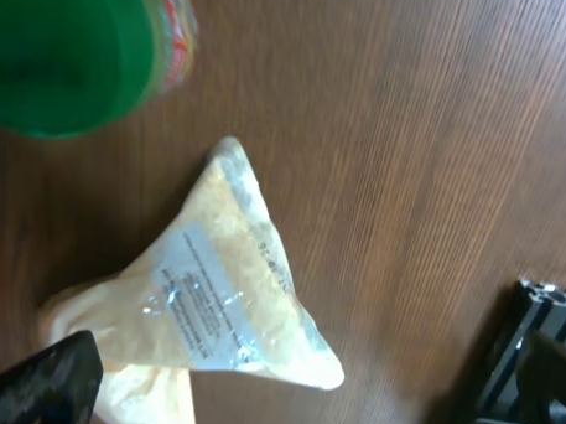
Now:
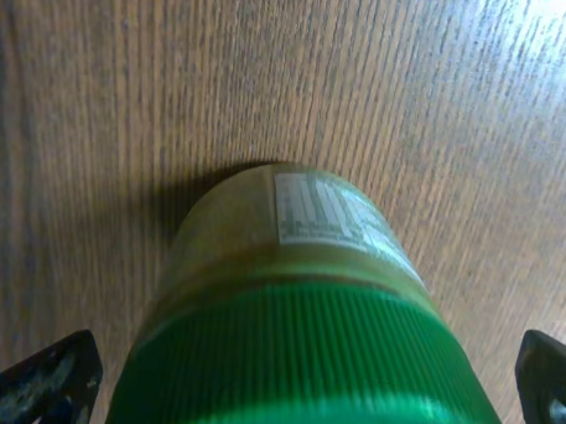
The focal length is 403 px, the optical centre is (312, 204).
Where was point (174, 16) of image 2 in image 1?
out of view
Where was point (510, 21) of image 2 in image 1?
out of view
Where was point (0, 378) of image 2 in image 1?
on the gripper
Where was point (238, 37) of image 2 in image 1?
out of view
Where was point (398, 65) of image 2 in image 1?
out of view
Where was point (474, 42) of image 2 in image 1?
out of view
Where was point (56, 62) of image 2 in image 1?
out of view
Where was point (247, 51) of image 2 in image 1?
out of view
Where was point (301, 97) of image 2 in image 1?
out of view
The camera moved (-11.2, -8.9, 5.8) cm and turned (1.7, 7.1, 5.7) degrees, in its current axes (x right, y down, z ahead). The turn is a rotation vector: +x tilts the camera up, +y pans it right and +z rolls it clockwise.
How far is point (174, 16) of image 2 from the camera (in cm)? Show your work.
Same point in image 1: out of view, so can't triangulate
Depth ≈ 10.1 cm
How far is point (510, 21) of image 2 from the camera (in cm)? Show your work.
Same point in image 1: out of view, so can't triangulate
Depth ≈ 11.0 cm
